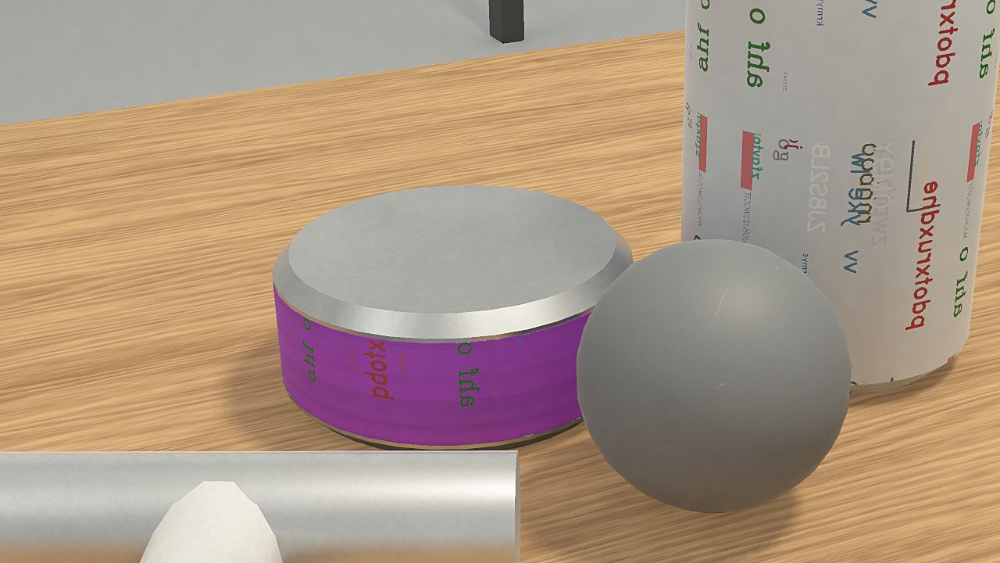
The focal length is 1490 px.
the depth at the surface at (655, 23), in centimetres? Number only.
300.6

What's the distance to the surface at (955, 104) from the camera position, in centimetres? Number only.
32.0

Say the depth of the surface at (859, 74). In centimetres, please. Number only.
31.2

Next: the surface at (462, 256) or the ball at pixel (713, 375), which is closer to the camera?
ball at pixel (713, 375)

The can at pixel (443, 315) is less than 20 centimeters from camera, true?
no

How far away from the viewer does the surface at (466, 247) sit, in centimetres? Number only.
34.8

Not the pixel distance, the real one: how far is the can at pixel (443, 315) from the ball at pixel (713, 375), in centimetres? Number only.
6.6

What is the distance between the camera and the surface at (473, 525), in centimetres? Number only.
26.9

